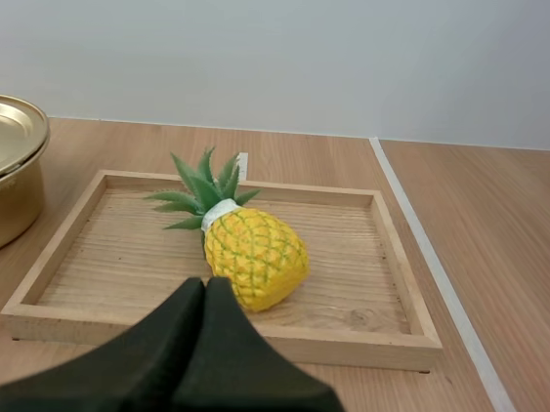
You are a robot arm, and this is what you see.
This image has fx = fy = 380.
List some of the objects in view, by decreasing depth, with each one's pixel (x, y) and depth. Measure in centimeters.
- wooden tray: [111, 261], 27.9 cm
- yellow toy pineapple: [264, 260], 22.0 cm

